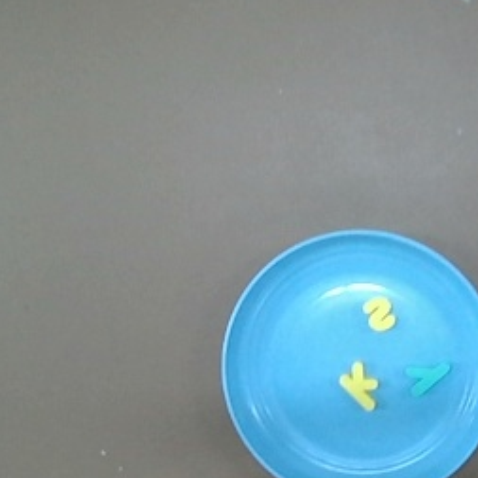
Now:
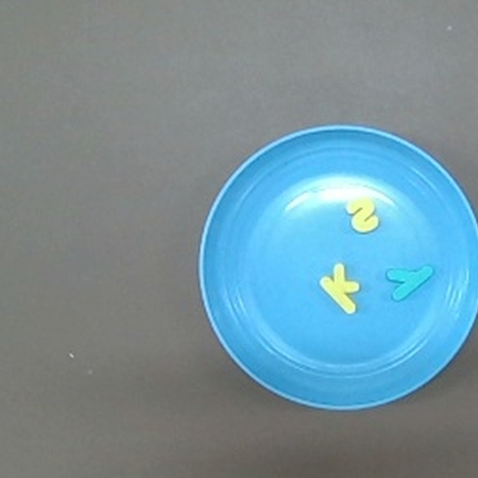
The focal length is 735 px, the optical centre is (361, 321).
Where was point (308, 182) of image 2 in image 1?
[326, 283]
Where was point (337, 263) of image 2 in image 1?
[355, 362]
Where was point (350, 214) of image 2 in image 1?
[367, 314]
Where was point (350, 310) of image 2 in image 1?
[369, 407]
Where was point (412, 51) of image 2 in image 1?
[424, 156]
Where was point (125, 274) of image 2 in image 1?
[153, 375]
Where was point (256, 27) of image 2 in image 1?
[273, 139]
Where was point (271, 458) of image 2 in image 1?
out of view
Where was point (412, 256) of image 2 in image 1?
[430, 352]
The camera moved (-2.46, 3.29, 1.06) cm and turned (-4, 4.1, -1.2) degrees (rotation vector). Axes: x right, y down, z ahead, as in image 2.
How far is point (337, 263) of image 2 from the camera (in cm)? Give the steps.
Match in image 1: (355, 362)
Lens distortion: small
With the camera's turn undone = (355, 362) rotated by (4, -4.1, 1.2) degrees = (302, 310)
Shift in y = 310 - 263 = 47 px
Pixels from centre = 310 - 321 = -11 px
Depth = (focal length * move down - pixels from centre * move ahead) / shift = (735 * 3.29 - (-11) * 1.06) / 47 = (2418.15 - (-11.66)) / 47 = 2429.81 / 47 = 51.7 cm
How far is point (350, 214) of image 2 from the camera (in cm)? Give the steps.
Match in image 1: (367, 314)
Lens distortion: small
With the camera's turn undone = (367, 314) rotated by (4, -4.1, 1.2) degrees = (315, 262)
Shift in y = 262 - 214 = 48 px
Pixels from centre = 262 - 321 = -59 px
Depth = (focal length * move down - pixels from centre * move ahead) / shift = (735 * 3.29 - (-59) * 1.06) / 48 = (2418.15 - (-62.54)) / 48 = 2480.69 / 48 = 51.7 cm
